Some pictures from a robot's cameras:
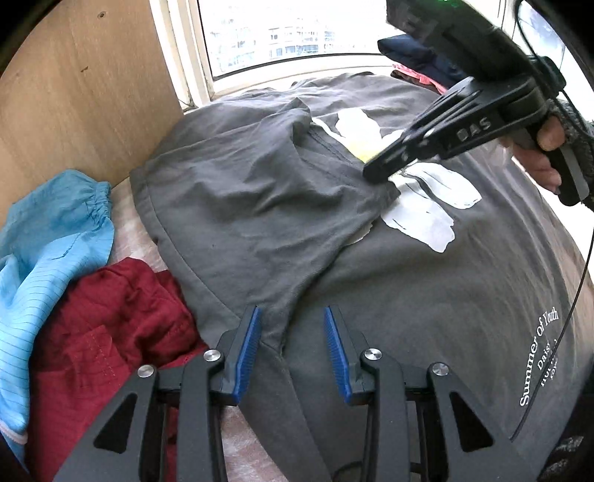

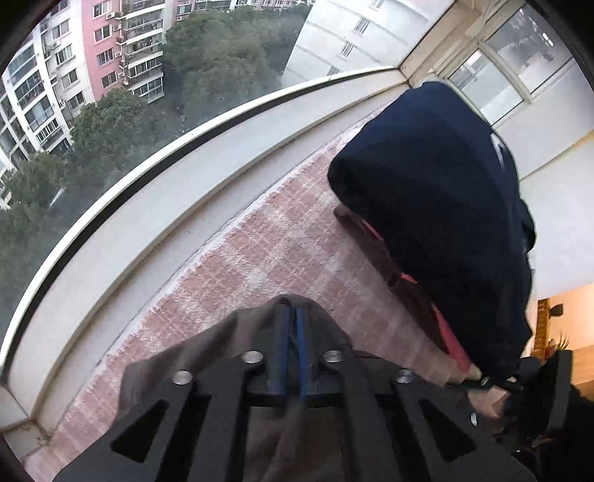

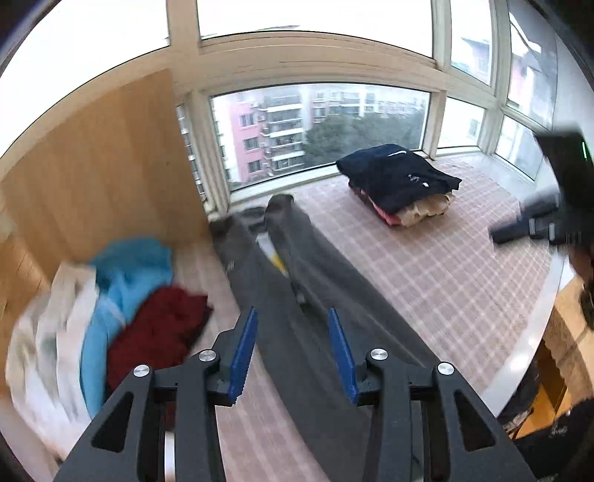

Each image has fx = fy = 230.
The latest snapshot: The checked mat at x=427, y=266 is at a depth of 41.9 cm.
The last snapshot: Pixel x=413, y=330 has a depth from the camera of 32.6 cm.
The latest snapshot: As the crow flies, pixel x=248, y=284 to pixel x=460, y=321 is 40.7 cm.
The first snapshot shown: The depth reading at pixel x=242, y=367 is 7.2 cm.
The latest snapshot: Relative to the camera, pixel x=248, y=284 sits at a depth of 40.4 cm.
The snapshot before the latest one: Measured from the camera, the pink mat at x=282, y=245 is 18.1 cm away.
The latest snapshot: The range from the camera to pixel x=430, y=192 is 43.9 cm.
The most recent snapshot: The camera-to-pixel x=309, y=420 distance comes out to 24.8 cm.
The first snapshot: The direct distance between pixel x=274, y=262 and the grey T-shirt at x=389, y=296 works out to 7.1 cm.
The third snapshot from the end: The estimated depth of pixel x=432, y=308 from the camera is 12.0 cm.
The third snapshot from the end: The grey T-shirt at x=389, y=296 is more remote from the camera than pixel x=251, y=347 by 3.7 cm.
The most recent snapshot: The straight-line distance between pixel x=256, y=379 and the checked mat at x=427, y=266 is 38.9 cm.
